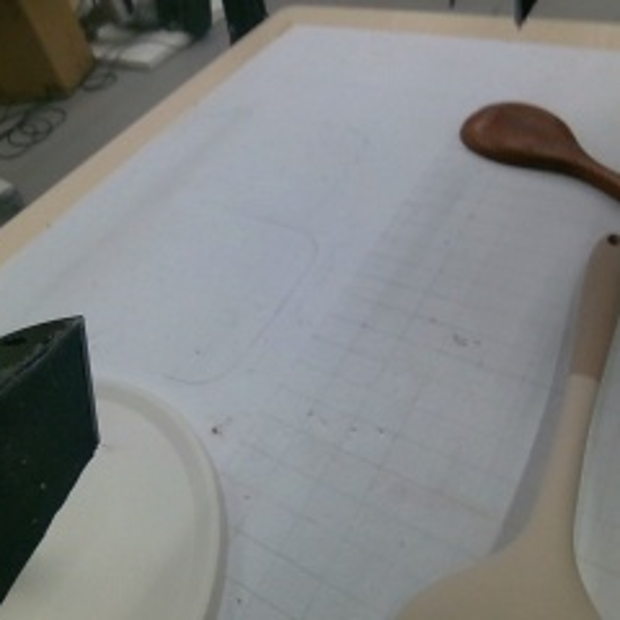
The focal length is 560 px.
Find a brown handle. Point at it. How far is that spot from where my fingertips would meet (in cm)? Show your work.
Where the fingertips would meet: pixel (352, 346), depth ≈ 11.4 cm
Brown handle: pixel (610, 259), depth ≈ 32.1 cm
Forward = object depth - fingertip depth = 32.1 - 11.4 = 20.7 cm
Right of the fingertips ≈ 16.6 cm
Down from the fingertips ≈ -3.6 cm
Total distance = √(forward² + right² + down²) = √(20.7² + 16.6² + (-3.6)²) = 26.8 cm
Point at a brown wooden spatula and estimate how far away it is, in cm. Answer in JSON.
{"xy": [512, 133], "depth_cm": 42.8}
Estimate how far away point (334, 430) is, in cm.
29.4
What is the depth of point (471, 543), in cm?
24.6
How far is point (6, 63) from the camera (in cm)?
207.2
